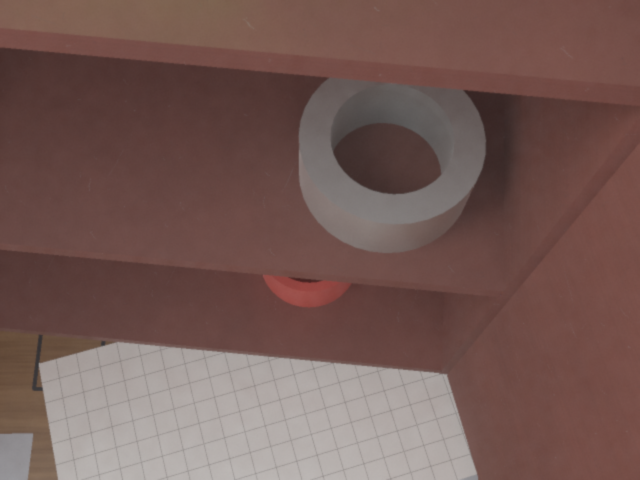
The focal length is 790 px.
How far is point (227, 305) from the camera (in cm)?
73.6
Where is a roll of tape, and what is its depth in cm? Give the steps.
Pixel: (377, 211)
Edge pixels: (299, 159), (478, 176)
Apparent size = sqrt((478 - 299)**2 + (176 - 159)**2) = 180 px
Physical size ~ 10.8 cm
Distance from the camera = focal length * physical size / apparent size = 790 * 10.8 / 180 = 47.4 cm
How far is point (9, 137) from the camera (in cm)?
53.1
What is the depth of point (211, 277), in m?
0.746
